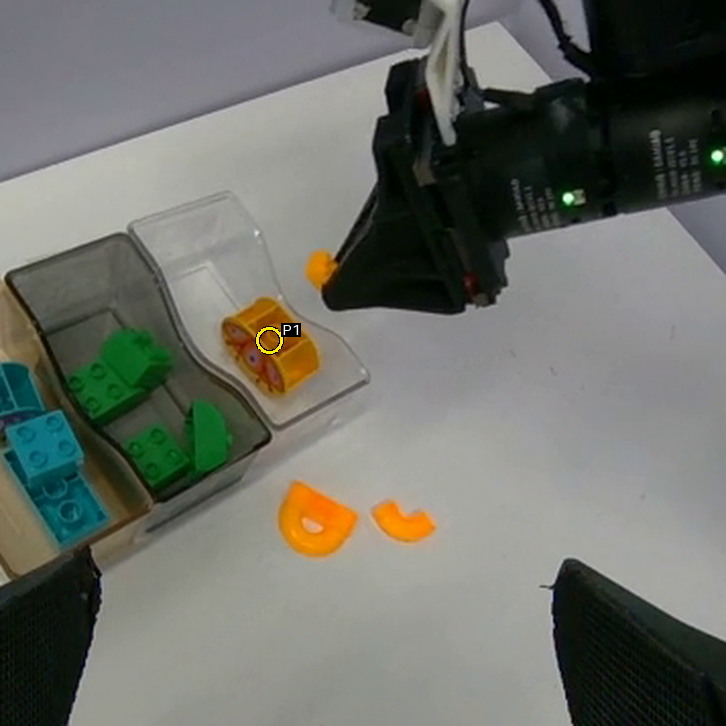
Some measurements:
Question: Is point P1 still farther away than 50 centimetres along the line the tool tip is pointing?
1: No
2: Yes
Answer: 1

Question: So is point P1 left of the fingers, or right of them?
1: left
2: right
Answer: 1

